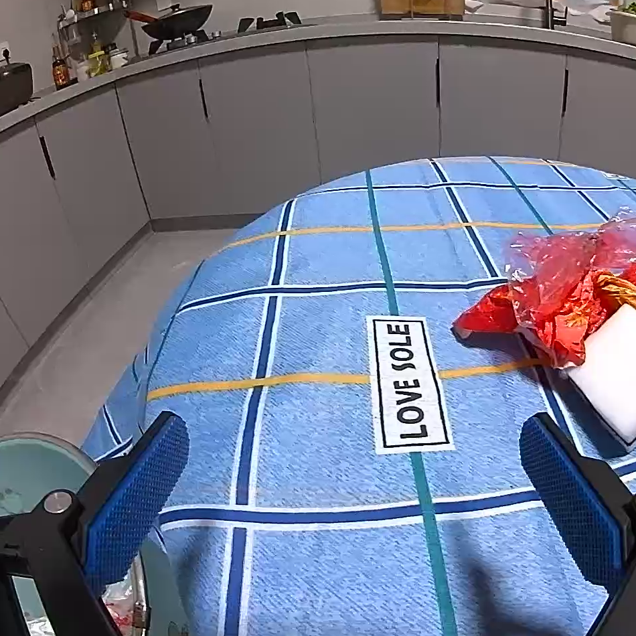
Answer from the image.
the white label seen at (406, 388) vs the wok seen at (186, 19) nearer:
white label
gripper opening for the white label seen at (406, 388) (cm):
4
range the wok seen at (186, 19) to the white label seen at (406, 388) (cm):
178
